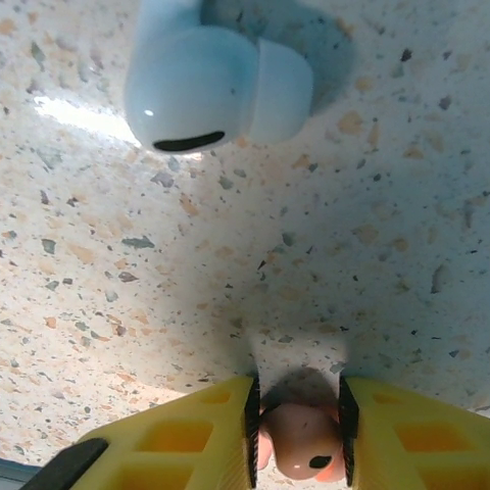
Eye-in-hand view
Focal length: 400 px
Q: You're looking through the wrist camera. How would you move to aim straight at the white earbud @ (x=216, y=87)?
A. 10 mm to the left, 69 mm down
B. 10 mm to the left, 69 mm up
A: B.
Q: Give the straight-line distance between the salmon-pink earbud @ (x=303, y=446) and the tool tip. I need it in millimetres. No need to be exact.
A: 11 mm
